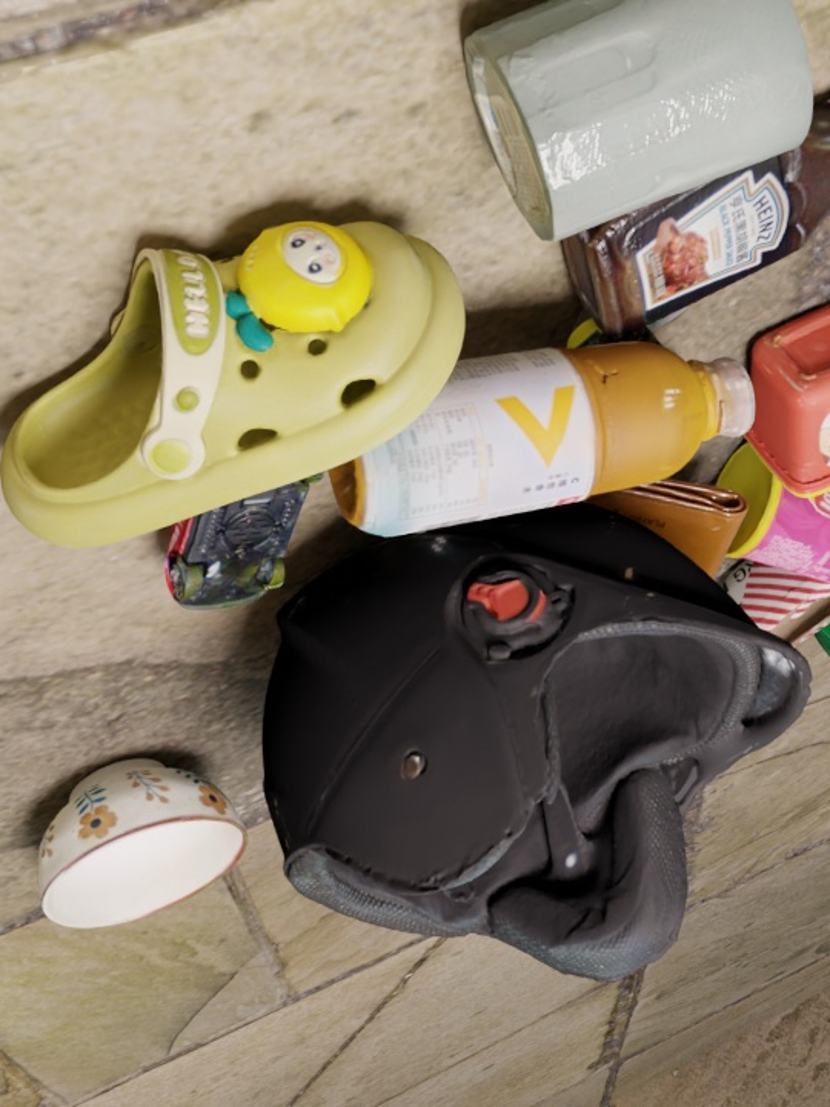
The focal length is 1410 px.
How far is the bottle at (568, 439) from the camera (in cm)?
61.1
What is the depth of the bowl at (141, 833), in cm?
80.0
